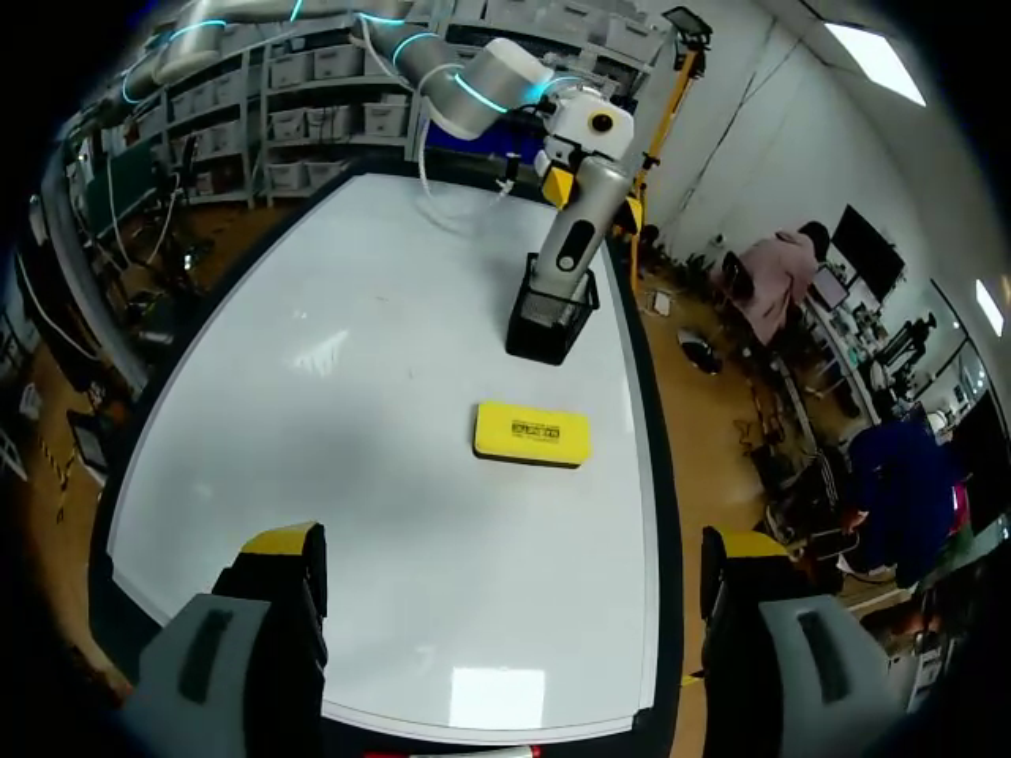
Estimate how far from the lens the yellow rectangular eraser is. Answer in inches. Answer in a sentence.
The yellow rectangular eraser sits 11.7 inches from the camera.
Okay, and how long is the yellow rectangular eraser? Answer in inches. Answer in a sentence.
Lengthwise, the yellow rectangular eraser comes in at around 4.2 inches.
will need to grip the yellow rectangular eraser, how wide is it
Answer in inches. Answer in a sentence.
The real-world width of the yellow rectangular eraser is close to 2.0 inches.
